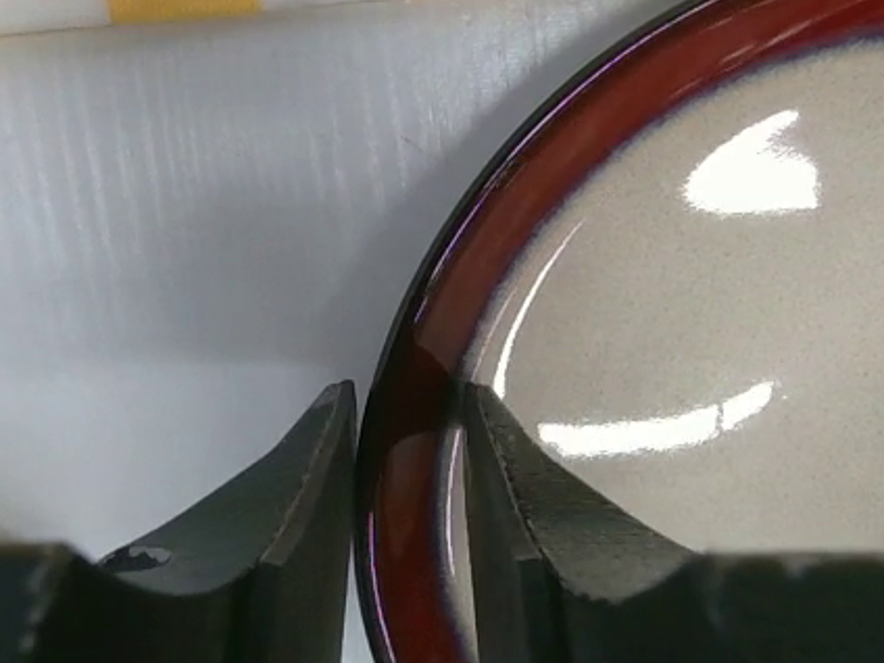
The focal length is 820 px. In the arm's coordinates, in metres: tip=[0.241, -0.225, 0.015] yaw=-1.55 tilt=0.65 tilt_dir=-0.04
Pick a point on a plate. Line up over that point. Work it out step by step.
Plate: pixel (764, 276)
Where the gripper would land: (411, 399)
Error right in the image ≈ 0.066 m
Error up in the image ≈ 0.023 m
Image right, in the arm's axes = (cos(yaw), sin(yaw)) = (cos(-1.55), sin(-1.55)) = (0.021, -1.000)
Image up, in the arm's axes = (-sin(yaw), cos(yaw)) = (1.000, 0.021)
Move = error right · image right + error up · image up = 0.066 · (0.021, -1.000) + 0.023 · (1.000, 0.021) = (0.024, -0.066) m
New position = tip + move = (0.241, -0.225) + (0.024, -0.066) = (0.265, -0.291) m
Distance to move = √(0.024² + (-0.066)²) = 0.070 m
Lined up already (within 0.02 m)? 0.070 ≥ 0.02, so no
